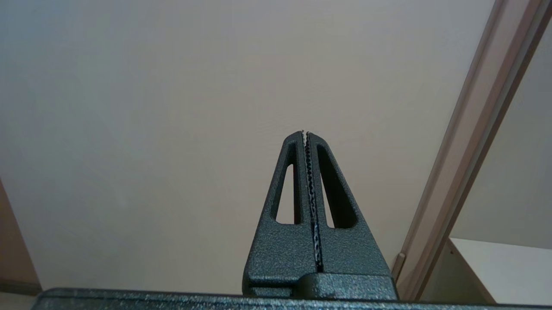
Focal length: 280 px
Prompt: Can you tell me which is farther away, pixel <493, 276> or pixel <435, 228>? Return JSON.
Response: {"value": "pixel <435, 228>"}

Prompt: How far does the camera sit from pixel <521, 56> (m)? Return JSON.
Response: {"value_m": 0.438}

Prompt: Quick one: depth of pixel <81, 13> (m)? Return JSON.
Response: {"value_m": 0.467}

Prompt: More than 0.3m between the camera and pixel <84, 77>? Return JSON.
Response: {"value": true}

Prompt: depth from camera for pixel <263, 58>
Use m. Return JSON.
Response: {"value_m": 0.483}

Prompt: I'd like to know the distance between pixel <435, 228> and pixel <521, 56>. Use m. Return JSON.
Response: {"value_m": 0.356}

Prompt: Depth reading at pixel <86, 13> (m)? Return JSON.
Response: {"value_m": 0.466}

